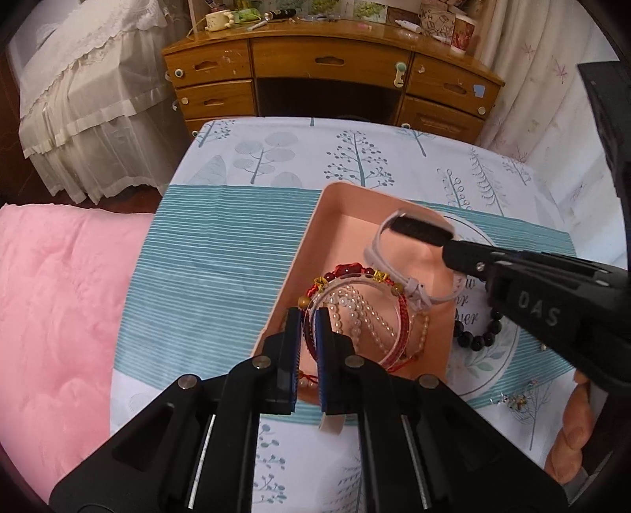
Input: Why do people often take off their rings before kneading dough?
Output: They take them off so that sticky dough doesn't get caught in them.
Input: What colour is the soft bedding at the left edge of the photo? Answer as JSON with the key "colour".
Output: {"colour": "pink"}
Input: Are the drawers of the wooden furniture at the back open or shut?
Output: The drawers are shut.
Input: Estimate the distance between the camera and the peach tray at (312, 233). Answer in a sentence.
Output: The peach tray at (312, 233) lies at roughly 0.195 metres from the camera.
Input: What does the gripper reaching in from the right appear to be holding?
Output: It appears to be holding a pale, looped band.
